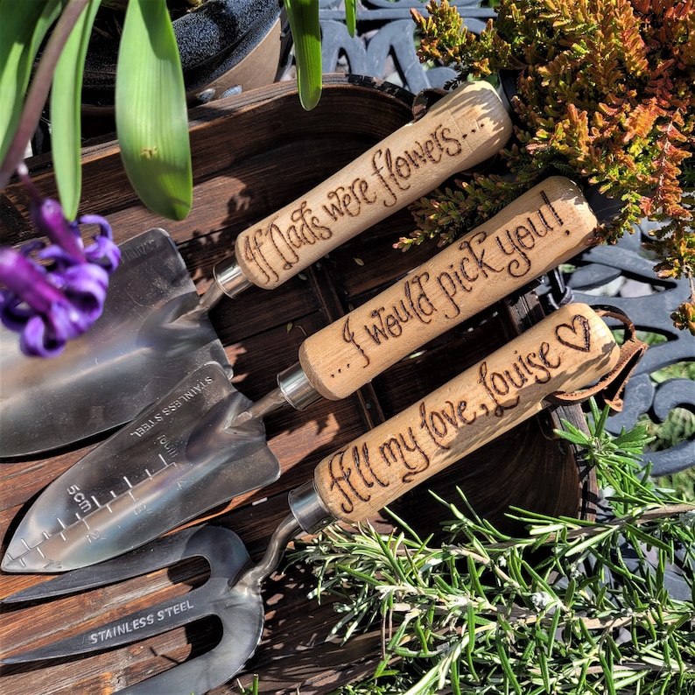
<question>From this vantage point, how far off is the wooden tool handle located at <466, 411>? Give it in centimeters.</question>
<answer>About 41.7 cm.</answer>
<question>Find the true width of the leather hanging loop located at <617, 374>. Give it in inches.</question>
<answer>About 1.7 in.</answer>
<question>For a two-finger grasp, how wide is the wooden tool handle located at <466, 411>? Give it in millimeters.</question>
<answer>About 32 mm.</answer>
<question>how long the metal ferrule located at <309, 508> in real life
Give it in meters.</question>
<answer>About 0.022 m.</answer>
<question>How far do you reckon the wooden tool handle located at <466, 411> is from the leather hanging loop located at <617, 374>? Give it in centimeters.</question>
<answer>About 7.1 cm.</answer>
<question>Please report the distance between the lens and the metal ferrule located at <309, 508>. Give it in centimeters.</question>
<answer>About 43.3 cm.</answer>
